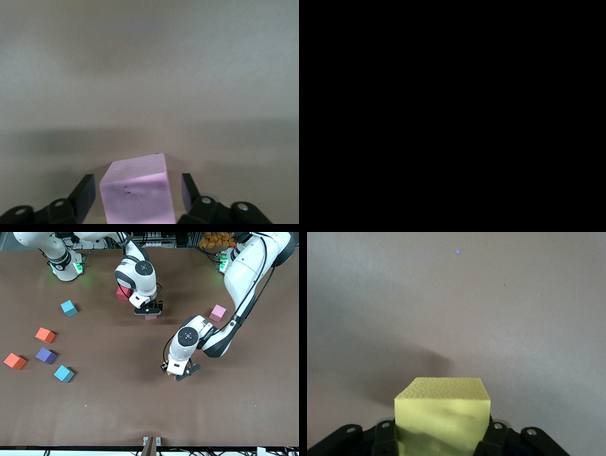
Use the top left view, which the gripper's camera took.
claw tip to the pink block at (138, 191) distance (mm) ... 12
